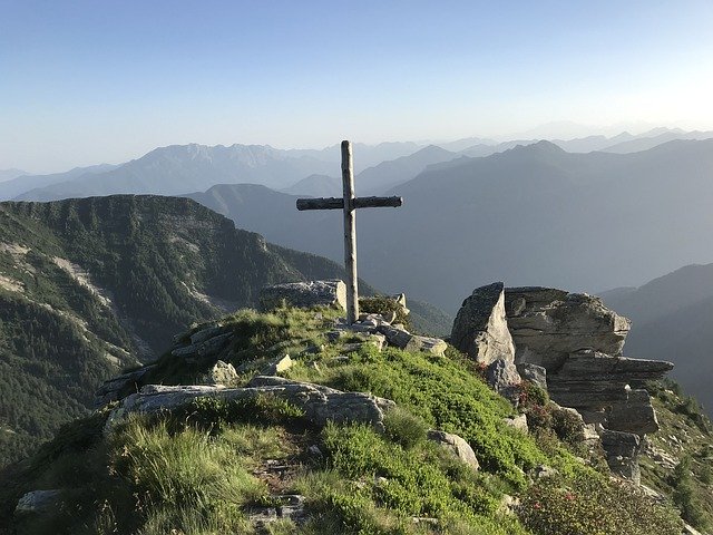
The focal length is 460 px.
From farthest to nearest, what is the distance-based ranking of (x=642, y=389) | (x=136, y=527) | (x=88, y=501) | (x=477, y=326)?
(x=642, y=389), (x=477, y=326), (x=88, y=501), (x=136, y=527)

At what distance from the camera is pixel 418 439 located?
32.7 ft

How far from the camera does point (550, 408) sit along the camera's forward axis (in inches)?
778

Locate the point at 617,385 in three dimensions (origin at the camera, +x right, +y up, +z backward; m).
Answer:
(16.42, -7.39, -28.62)

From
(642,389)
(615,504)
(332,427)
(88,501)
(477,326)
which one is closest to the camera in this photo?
(88,501)

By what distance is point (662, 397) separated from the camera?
4391 centimetres

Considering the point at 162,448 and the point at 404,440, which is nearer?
the point at 162,448

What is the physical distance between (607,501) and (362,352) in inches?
309

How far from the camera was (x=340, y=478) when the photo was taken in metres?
7.75

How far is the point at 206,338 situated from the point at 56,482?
16.2 meters

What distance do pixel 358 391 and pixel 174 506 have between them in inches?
240

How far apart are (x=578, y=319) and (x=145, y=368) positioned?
2905cm

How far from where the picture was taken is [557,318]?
31328 mm

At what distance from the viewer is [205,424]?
9.14 m

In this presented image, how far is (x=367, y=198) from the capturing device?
66.4 feet

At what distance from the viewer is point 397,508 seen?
7355 millimetres

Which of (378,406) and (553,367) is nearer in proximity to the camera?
(378,406)

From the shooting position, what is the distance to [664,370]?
30250 millimetres

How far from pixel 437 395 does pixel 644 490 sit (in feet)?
40.1

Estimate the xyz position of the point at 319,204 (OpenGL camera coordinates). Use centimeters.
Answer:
(-162, 274, -1983)

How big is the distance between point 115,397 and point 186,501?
23.0m

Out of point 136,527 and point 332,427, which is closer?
point 136,527

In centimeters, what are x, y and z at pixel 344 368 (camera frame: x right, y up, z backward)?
(-34, -296, -1338)
